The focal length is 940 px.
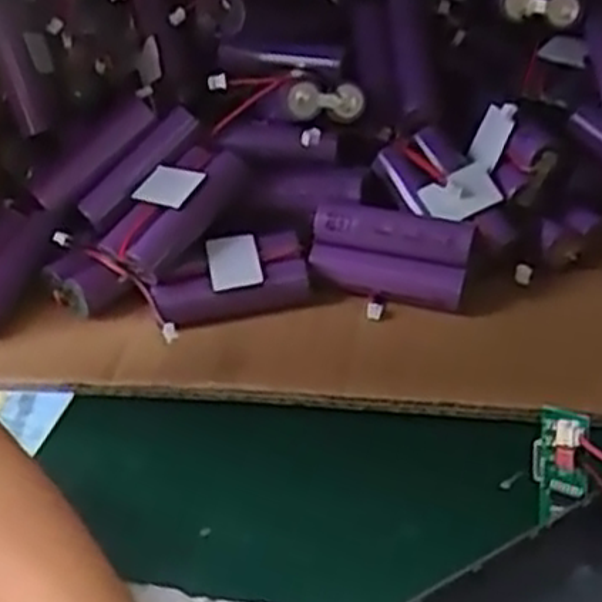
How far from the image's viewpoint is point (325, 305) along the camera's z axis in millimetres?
394

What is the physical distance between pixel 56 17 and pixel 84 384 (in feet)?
0.628

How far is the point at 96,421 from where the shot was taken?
14.54 inches

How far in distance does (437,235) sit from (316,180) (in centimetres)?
6.2

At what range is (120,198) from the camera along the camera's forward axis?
40.5 centimetres

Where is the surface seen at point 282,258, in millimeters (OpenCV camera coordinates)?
(-8, -18, 396)

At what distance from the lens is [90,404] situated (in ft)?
1.208

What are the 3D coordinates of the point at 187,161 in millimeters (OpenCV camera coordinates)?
(-50, -61, 406)

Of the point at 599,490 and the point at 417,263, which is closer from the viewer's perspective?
the point at 599,490

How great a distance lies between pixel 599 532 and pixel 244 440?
0.464 feet

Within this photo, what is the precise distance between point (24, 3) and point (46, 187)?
0.101m

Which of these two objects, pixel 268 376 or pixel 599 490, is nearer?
pixel 599 490

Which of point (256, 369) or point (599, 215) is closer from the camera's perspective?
point (256, 369)

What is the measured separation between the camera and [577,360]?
373mm

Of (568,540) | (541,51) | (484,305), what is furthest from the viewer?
(541,51)

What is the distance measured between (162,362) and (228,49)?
169 millimetres

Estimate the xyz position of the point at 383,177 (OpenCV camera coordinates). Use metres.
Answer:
(0.035, -0.054, 0.408)

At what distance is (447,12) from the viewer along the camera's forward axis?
445mm

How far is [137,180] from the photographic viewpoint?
0.403 metres

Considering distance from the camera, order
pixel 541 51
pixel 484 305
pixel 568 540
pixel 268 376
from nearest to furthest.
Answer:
pixel 568 540 → pixel 268 376 → pixel 484 305 → pixel 541 51

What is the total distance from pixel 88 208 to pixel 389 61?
162 millimetres

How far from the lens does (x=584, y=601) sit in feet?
0.848

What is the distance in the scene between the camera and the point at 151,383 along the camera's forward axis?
36.2 centimetres
